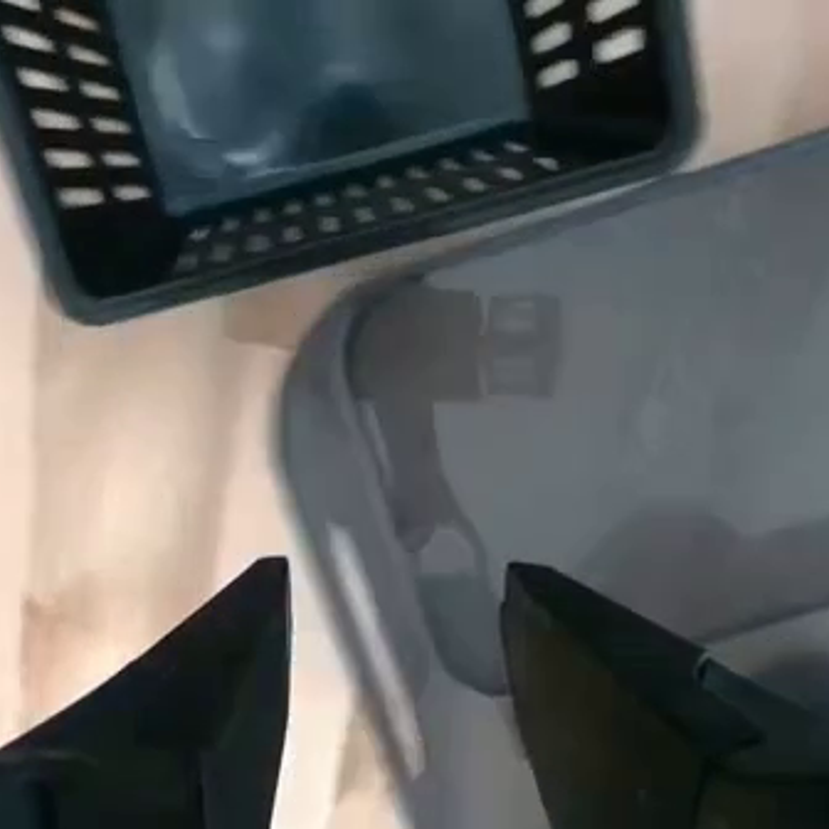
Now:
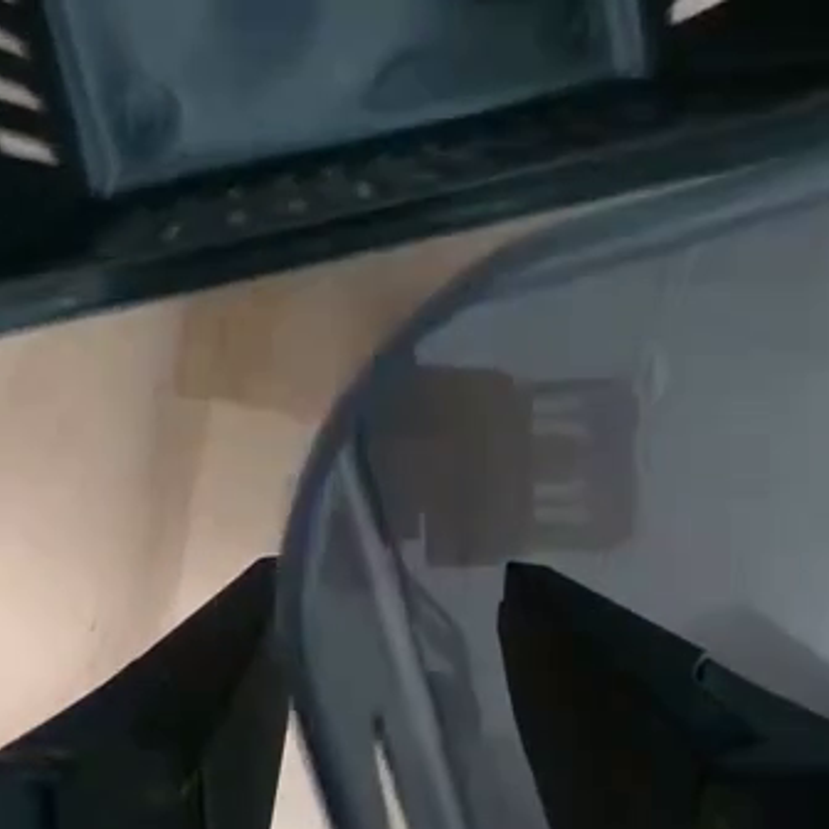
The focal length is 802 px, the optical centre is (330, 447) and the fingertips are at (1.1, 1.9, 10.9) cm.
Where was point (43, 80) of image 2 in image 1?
[136, 144]
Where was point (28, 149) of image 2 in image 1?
[134, 193]
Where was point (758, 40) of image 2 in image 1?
[579, 108]
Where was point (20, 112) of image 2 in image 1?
[128, 170]
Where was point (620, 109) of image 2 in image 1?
[515, 152]
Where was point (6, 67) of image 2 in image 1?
[117, 145]
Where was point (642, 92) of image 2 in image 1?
[532, 136]
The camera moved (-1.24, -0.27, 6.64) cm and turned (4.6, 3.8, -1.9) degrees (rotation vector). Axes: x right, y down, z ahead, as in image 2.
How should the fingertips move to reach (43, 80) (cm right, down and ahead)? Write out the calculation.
Match in image 1: (136, 144)
Lens distortion: small
Without the rotation = (136, 144) rotated by (-4.6, -3.8, 1.9) degrees = (94, 204)
Disparity in y = 204 - 80 = 124 px
Pixels from centre = 204 - 447 = -243 px
Depth = (focal length · move down - pixels from centre · move ahead) / disparity = (802 · (-0.27) - (-243) · 6.64) / 124 = (-216.54 - (-1613.52)) / 124 = 1396.98 / 124 = 11.3 cm
Right of the camera = (x - centre x) · depth / focal length = (43 - 330) · 11.3 / 802 = -4.0 cm
Down from the camera = (y - centre y) · depth / focal length = (80 - 447) · 11.3 / 802 = -5.2 cm
Offset = (right, down, depth) - fingertips = (-4.0, -5.2, 11.3) - (1.1, 1.9, 10.9) = (-5.1, -7.1, 0.4) cm
Would closing now pinch that exact spot? no
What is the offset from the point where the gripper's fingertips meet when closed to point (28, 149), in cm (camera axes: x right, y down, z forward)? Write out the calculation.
Match in image 1: (134, 193)
Lens distortion: small
Without the rotation = (134, 193) rotated by (-4.6, -3.8, 1.9) degrees = (89, 251)
Disparity in y = 251 - 149 = 102 px
Pixels from centre = 251 - 447 = -196 px
Depth = (focal length · move down - pixels from centre · move ahead) / disparity = (802 · (-0.27) - (-196) · 6.64) / 102 = (-216.54 - (-1301.44)) / 102 = 1084.9 / 102 = 10.6 cm
Right of the camera = (x - centre x) · depth / focal length = (28 - 330) · 10.6 / 802 = -4.0 cm
Down from the camera = (y - centre y) · depth / focal length = (149 - 447) · 10.6 / 802 = -3.9 cm
Offset = (right, down, depth) - fingertips = (-4.0, -3.9, 10.6) - (1.1, 1.9, 10.9) = (-5.1, -5.8, -0.3) cm
Would closing now pinch that exact spot? no
